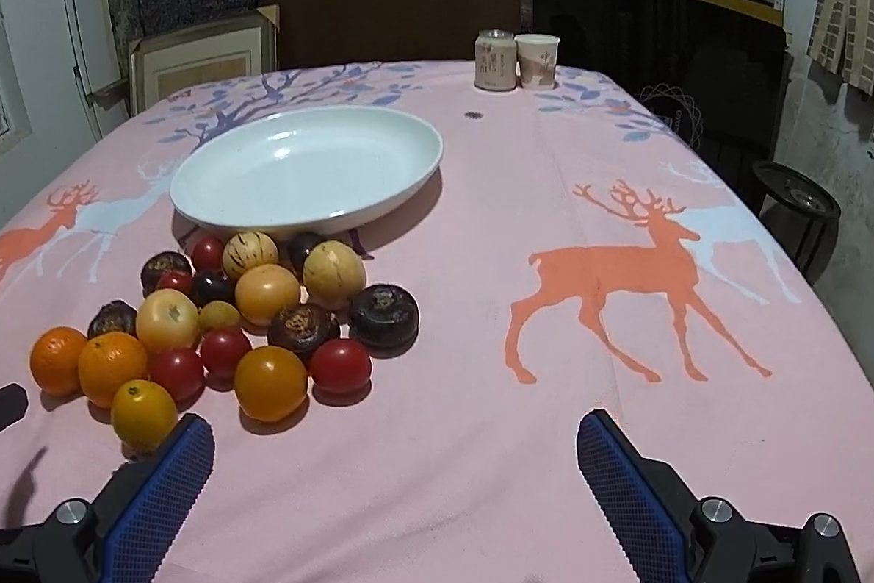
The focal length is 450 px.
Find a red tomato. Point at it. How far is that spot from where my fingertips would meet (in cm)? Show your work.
Where the fingertips would meet: at (403, 413), depth ≈ 12.9 cm
Red tomato: at (340, 366), depth ≈ 22.6 cm
Forward = object depth − fingertip depth = 22.6 − 12.9 = 9.7 cm
Right of the fingertips ≈ -3.1 cm
Down from the fingertips ≈ 0.3 cm
Straight-line distance = √(forward² + right² + down²) = √(9.7² + (-3.1)² + 0.3²) = 10.2 cm
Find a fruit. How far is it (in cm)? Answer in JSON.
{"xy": [54, 356], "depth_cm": 21.4}
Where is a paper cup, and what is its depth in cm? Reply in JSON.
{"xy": [535, 48], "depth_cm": 59.8}
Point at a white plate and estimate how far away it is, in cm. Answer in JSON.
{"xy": [323, 167], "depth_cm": 43.8}
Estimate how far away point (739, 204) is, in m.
0.353
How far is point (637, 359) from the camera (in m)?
0.240
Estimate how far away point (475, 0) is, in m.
1.254
